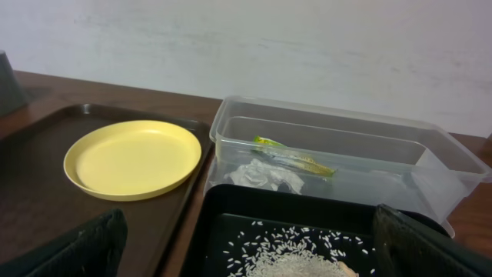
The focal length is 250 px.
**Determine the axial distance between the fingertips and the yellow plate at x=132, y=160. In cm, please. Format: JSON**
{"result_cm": 25.4}

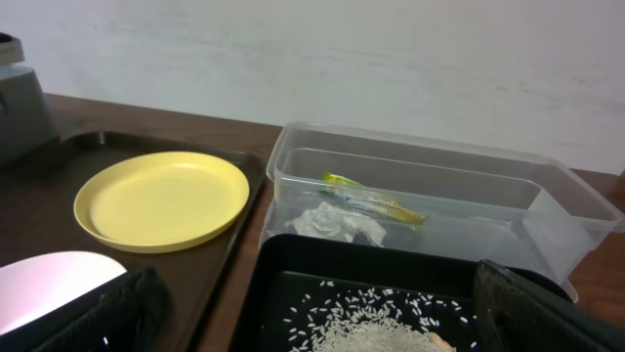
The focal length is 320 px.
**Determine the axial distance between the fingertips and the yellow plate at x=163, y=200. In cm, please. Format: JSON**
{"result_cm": 25.4}

